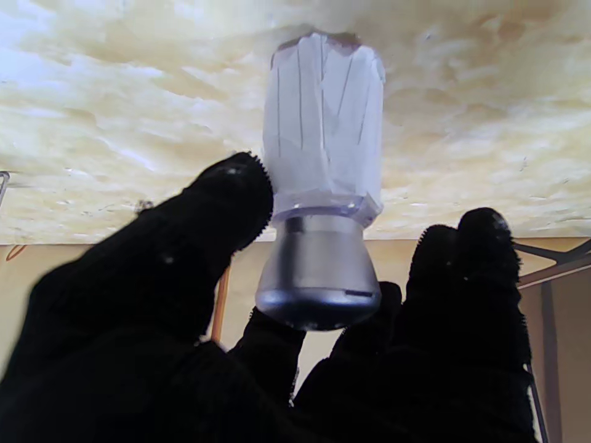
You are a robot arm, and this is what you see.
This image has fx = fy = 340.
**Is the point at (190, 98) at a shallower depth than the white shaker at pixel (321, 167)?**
no

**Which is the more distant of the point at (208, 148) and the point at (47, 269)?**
the point at (47, 269)

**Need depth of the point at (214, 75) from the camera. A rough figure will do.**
0.13 meters

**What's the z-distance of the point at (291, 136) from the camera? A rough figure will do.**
0.10 meters

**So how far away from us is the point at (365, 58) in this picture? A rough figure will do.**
0.11 meters

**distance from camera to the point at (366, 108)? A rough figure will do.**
0.10 meters

